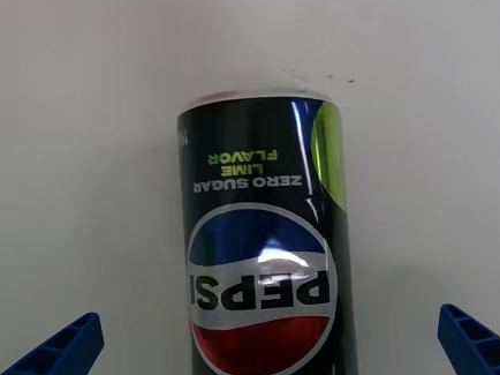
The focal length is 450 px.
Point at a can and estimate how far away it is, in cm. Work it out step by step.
Location: (270, 277)
Edge pixels: (188, 287), (349, 278)
Apparent size = √((349 − 188)² + (287 − 278)²) = 161 px
Physical size ≈ 4.7 cm
Distance from the camera = focal length × physical size ÷ apparent size = 450 × 4.7 ÷ 161 = 13.1 cm
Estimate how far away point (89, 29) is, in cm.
17.2
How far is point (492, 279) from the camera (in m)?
0.170
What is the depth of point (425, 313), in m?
0.168
